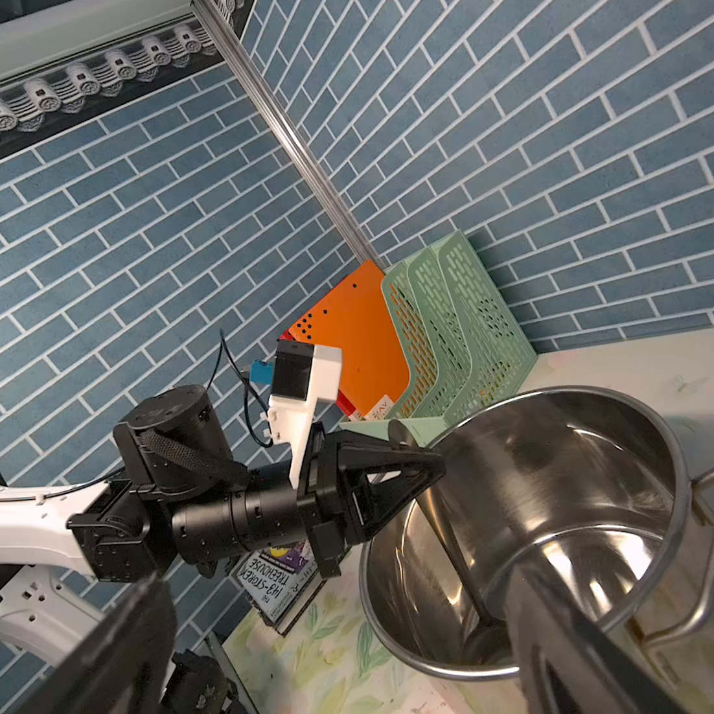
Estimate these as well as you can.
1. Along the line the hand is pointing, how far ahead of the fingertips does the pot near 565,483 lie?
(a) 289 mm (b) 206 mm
(a) 289 mm
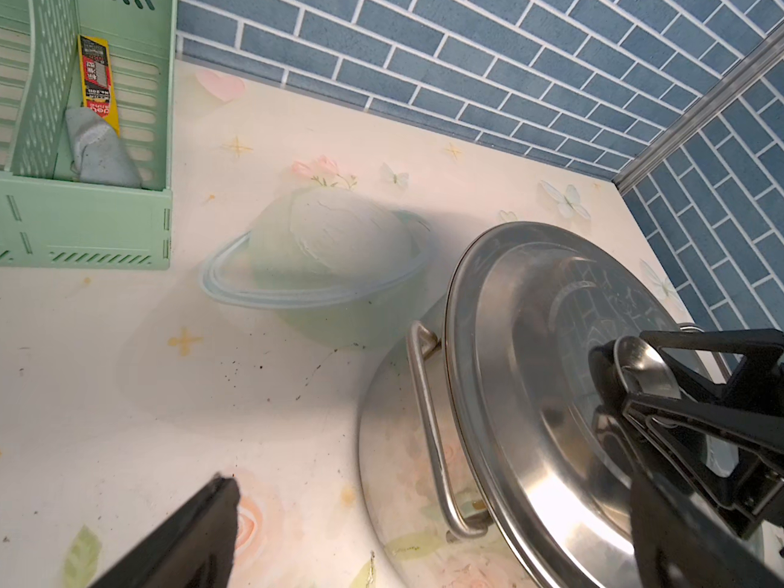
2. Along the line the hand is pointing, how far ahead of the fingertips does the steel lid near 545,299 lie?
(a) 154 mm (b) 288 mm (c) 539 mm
(a) 154 mm
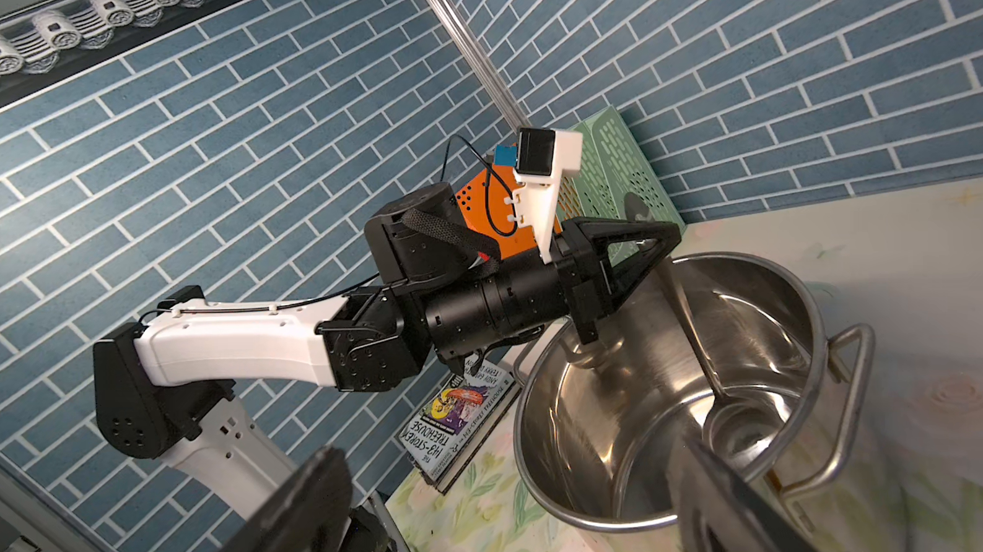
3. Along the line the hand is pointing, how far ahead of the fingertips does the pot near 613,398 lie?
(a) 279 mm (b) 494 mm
(a) 279 mm
